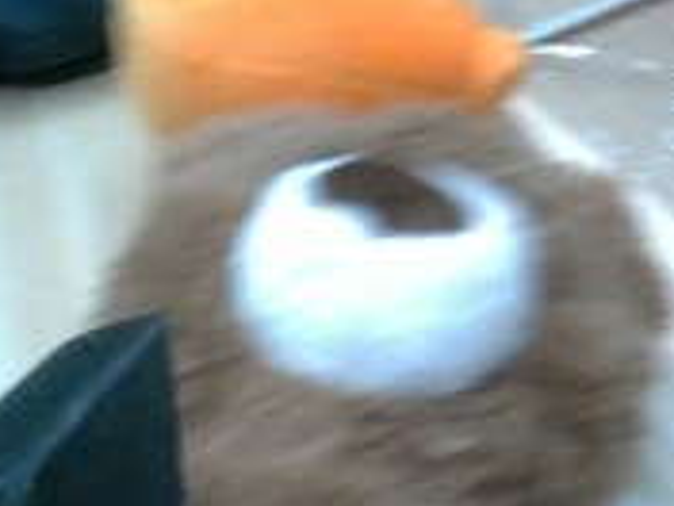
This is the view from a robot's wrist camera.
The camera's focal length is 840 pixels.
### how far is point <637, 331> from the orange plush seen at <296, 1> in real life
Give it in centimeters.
The real-world distance between the orange plush seen at <296, 1> and point <637, 331> is approximately 15.3 cm.

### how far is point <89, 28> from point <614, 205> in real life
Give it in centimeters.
The real-world distance between point <614, 205> and point <89, 28> is approximately 28.5 cm.

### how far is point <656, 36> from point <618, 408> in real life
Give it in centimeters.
The real-world distance between point <618, 408> and point <656, 36> is approximately 29.8 cm.

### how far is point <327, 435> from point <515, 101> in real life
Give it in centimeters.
The real-world distance between point <515, 101> and point <327, 435> is approximately 26.9 cm.

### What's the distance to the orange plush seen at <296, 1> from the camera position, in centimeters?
From the viewpoint of this photo, the orange plush seen at <296, 1> is 27.7 cm away.

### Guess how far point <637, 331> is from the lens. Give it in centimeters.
The photo places point <637, 331> at a depth of 19.8 cm.

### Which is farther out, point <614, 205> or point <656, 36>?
Measured from the camera, the farther of point <614, 205> and point <656, 36> is point <656, 36>.

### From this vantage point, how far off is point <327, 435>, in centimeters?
Looking through the camera, point <327, 435> is about 16.0 cm away.

